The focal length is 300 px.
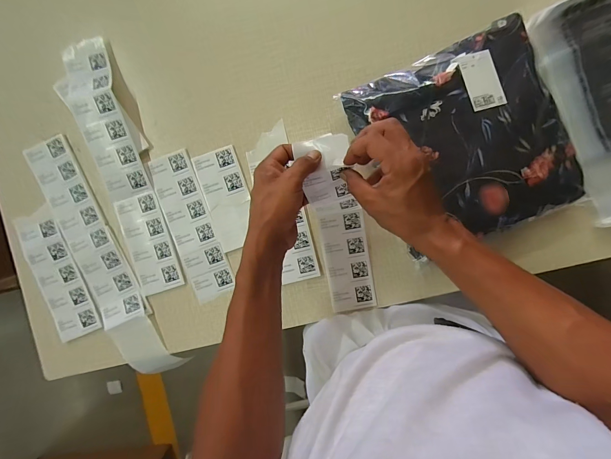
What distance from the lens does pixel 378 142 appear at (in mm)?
304

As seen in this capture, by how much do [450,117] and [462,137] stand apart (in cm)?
3.1

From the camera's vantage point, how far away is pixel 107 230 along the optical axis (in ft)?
1.53

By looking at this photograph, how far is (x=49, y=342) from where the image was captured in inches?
18.40

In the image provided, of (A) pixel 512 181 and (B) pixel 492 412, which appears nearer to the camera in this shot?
(B) pixel 492 412

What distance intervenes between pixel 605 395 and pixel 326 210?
0.33 meters

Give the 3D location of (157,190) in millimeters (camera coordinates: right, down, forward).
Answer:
(-226, -59, 465)

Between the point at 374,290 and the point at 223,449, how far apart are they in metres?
0.29

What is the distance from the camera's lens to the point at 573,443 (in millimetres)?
178

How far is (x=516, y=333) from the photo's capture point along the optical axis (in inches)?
10.68

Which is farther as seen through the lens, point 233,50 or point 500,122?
point 233,50

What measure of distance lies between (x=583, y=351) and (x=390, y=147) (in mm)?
230

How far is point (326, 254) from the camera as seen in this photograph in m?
0.46

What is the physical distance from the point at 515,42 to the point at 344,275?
390 mm

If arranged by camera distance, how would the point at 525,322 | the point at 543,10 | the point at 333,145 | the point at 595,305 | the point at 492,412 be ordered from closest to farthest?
the point at 492,412 < the point at 525,322 < the point at 333,145 < the point at 543,10 < the point at 595,305

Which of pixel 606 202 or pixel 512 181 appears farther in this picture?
pixel 606 202

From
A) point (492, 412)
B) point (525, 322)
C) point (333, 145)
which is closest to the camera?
point (492, 412)

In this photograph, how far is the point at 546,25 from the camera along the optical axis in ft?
1.44

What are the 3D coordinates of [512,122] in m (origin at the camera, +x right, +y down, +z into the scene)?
(0.266, -0.137, 0.391)

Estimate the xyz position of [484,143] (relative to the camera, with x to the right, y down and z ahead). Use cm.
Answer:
(22.9, -10.9, 38.9)

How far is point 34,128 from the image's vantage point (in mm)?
476

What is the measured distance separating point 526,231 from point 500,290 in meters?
0.28

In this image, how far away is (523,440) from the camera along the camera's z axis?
186 mm
